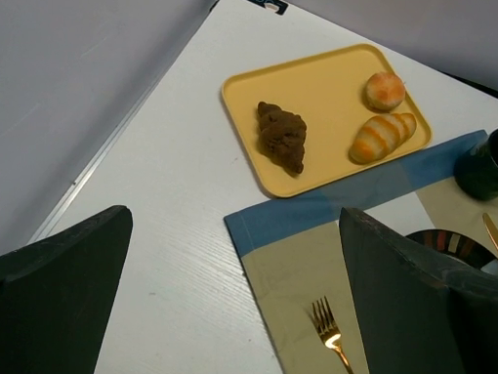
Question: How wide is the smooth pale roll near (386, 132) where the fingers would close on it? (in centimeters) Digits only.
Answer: 6.1

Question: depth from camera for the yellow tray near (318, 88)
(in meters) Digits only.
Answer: 0.646

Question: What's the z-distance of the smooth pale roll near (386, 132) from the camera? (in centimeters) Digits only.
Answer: 58.7

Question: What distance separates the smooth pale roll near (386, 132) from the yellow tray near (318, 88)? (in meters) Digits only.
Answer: 0.136

